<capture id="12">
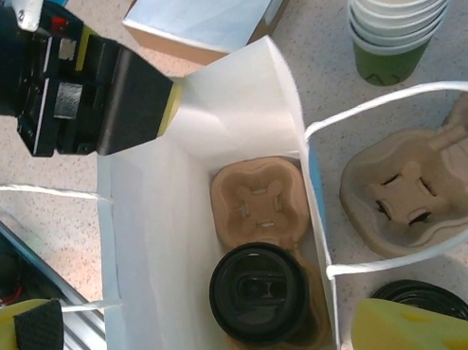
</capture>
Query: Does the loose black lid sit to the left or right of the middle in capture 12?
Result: Right
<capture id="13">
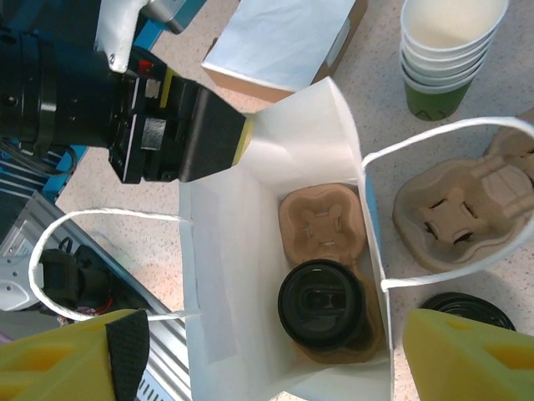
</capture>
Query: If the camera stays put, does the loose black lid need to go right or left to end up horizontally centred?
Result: Left
